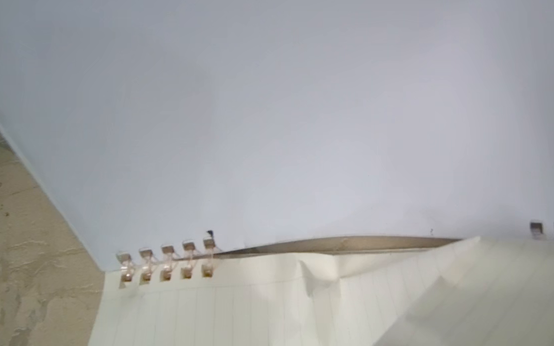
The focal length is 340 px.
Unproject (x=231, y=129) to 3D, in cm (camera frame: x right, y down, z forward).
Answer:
(-1.6, -1.6, 14.2)

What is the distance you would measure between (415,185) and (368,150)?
2.5 cm

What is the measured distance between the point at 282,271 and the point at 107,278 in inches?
4.51

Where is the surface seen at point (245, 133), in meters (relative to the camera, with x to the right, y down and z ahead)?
(-0.011, -0.014, 0.141)

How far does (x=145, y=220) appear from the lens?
0.184 metres

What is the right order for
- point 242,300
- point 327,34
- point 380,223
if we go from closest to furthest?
point 327,34, point 380,223, point 242,300

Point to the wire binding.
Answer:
(166, 262)

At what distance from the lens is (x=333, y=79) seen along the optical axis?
122mm

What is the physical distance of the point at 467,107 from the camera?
0.117m

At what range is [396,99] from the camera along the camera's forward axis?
121mm

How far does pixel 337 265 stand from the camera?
0.150 metres

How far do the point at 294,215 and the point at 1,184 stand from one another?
0.713 feet

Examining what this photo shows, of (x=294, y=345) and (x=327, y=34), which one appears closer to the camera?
(x=327, y=34)

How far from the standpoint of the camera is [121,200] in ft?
0.596

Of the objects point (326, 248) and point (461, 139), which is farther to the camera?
point (326, 248)

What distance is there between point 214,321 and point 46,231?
0.138 meters

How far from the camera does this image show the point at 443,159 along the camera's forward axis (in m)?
0.127

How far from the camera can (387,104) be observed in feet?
0.402
